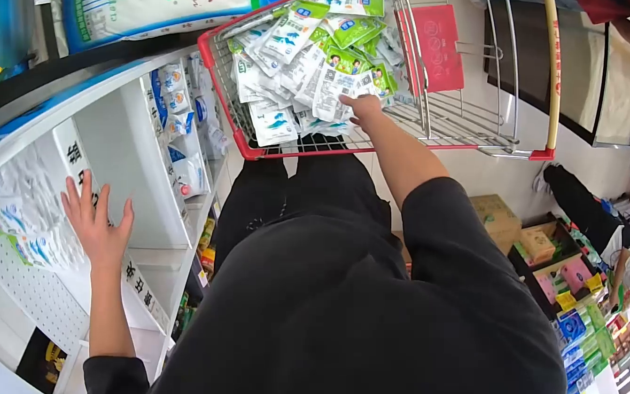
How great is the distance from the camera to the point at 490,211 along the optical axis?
1.596 metres

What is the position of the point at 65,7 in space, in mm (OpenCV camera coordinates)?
(-699, -560, 457)

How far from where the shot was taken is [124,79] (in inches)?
19.11

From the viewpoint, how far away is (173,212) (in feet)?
2.592

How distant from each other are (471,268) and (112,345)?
0.533m

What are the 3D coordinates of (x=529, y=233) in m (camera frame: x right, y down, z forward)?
(1.777, 0.308, 1.876)

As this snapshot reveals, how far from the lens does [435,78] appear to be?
657mm

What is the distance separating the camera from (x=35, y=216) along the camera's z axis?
31.7cm

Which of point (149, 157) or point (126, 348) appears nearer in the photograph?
point (126, 348)

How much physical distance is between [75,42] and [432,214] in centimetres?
95.6

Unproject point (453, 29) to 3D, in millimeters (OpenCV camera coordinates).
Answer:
(363, -407, 576)

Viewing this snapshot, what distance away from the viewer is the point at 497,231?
1540 millimetres

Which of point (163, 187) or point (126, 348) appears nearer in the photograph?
point (126, 348)

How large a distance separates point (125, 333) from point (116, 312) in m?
0.043

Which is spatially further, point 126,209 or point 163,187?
point 163,187

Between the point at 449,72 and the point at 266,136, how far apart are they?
0.522m

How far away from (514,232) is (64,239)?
217.9 cm

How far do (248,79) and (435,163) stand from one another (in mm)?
533

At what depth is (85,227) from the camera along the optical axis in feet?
1.167

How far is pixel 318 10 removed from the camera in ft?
2.022

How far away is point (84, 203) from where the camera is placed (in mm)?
355
